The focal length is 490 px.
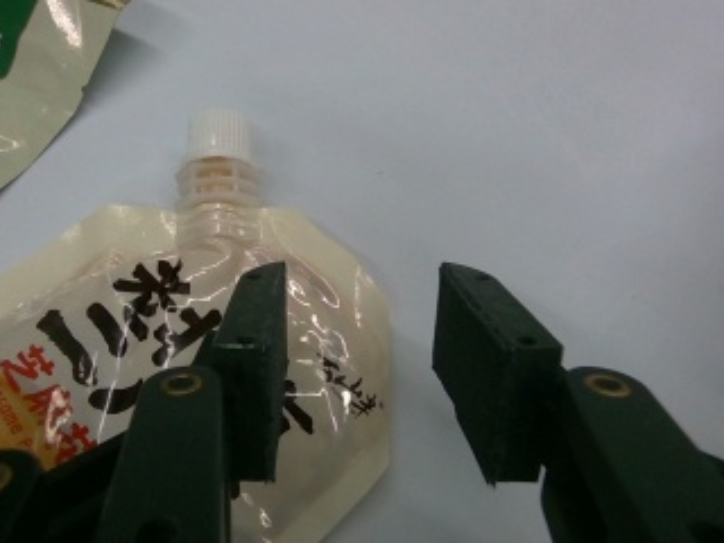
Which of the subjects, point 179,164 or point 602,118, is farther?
point 602,118

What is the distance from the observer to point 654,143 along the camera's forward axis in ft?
0.575

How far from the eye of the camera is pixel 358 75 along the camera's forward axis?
6.66 inches

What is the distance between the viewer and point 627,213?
0.159 metres

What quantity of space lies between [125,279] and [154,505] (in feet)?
0.285

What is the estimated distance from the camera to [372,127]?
6.27 inches

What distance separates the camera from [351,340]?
12.4cm

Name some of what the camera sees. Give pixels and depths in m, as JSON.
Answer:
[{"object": "spout pouch", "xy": [123, 340], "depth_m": 0.113}]

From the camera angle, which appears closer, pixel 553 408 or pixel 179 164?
pixel 553 408

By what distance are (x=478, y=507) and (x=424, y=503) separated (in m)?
0.012

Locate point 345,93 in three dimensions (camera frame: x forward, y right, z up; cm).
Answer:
(16.4, -0.6, 5.9)

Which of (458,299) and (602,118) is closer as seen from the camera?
(458,299)

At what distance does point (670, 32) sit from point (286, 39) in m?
0.155

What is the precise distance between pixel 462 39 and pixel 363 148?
6.9 cm

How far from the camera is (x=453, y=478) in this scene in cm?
11.3

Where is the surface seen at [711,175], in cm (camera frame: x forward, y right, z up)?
(17.2, 11.5, 3.2)

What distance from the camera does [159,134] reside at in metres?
0.145

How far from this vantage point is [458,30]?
18.8 centimetres
